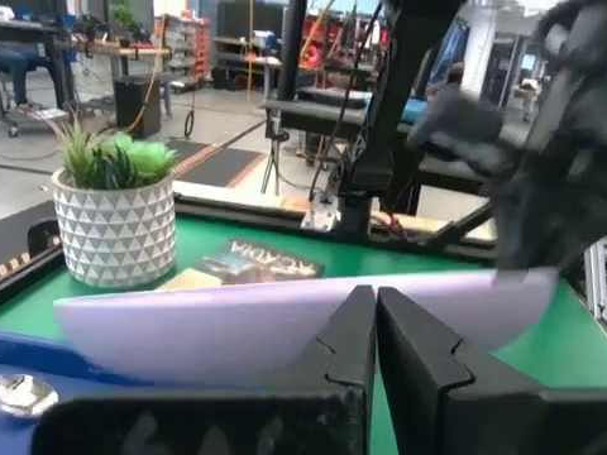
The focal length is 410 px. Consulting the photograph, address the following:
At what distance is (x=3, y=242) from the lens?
2295 millimetres

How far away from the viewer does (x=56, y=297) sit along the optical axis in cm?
54.2

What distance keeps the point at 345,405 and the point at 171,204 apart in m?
0.594

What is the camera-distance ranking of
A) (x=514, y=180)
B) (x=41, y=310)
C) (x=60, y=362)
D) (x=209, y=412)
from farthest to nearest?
(x=41, y=310), (x=60, y=362), (x=514, y=180), (x=209, y=412)

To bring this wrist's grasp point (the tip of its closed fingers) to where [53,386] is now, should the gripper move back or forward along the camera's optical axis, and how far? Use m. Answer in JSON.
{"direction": "forward", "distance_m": 0.298}

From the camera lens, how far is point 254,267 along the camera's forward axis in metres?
0.638

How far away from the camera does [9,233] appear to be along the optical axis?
239.4 cm

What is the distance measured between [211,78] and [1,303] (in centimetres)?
569.2

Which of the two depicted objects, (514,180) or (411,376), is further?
(514,180)

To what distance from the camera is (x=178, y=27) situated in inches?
210.67

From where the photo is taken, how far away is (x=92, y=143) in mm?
527

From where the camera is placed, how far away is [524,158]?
23.1 centimetres

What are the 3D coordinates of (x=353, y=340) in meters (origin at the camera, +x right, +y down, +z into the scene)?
(0.009, 0.020, 0.072)

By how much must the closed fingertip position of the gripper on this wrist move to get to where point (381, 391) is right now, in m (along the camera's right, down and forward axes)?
(0.065, 0.158, 0.328)

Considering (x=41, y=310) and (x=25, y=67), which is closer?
(x=41, y=310)

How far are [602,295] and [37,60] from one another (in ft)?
18.113

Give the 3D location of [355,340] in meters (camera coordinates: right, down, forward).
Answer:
(0.009, 0.020, 0.072)

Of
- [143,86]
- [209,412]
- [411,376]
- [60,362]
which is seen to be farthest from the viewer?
[143,86]

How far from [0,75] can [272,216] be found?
5377mm

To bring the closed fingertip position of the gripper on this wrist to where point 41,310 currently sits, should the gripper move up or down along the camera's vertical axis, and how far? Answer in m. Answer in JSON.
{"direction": "down", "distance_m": 0.079}

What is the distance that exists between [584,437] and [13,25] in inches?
222.18

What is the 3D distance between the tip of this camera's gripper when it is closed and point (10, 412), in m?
0.397

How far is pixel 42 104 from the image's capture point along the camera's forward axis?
196.96 inches

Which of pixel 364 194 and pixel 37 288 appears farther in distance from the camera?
pixel 364 194

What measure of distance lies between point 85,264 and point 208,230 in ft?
0.825

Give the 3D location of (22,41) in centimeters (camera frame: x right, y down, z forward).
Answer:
(-290.8, -193.7, 450.5)

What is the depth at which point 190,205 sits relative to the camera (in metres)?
0.861
